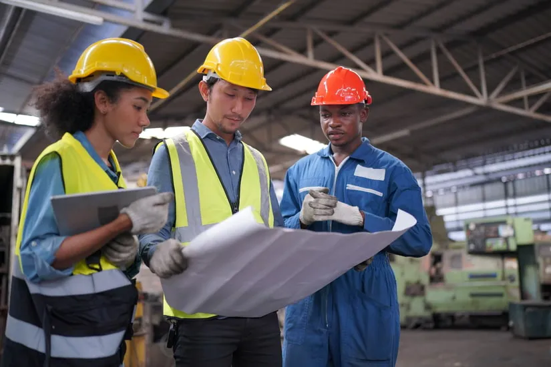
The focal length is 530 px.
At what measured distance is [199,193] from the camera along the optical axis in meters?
1.70

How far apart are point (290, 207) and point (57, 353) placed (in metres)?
1.29

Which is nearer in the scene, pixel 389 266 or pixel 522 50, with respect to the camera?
pixel 389 266

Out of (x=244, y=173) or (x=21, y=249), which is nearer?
(x=21, y=249)

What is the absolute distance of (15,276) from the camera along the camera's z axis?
1.39 meters

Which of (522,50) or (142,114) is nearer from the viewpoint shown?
(142,114)

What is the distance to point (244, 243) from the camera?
1.31 metres

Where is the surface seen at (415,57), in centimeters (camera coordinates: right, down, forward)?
(252, -226, 952)

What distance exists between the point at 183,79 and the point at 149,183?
7701 millimetres

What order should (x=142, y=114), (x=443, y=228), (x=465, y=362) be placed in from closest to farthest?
(x=142, y=114) → (x=465, y=362) → (x=443, y=228)

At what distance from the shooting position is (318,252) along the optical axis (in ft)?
4.90

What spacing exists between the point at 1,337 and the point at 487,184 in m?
16.4

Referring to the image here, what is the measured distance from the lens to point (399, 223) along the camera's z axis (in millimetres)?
1634

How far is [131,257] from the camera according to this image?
4.75 ft

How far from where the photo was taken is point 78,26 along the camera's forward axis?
6.63 metres

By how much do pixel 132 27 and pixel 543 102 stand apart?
27.6ft

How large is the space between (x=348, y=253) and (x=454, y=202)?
62.5ft

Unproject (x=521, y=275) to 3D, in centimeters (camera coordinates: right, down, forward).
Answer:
(403, 150, 866)

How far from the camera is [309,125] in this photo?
12.7m

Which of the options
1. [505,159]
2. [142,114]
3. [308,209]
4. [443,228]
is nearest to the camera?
[142,114]

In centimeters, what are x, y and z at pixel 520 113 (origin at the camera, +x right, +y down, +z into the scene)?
(455, -130, 983)

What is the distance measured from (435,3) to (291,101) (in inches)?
165

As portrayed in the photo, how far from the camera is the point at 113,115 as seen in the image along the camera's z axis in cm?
156
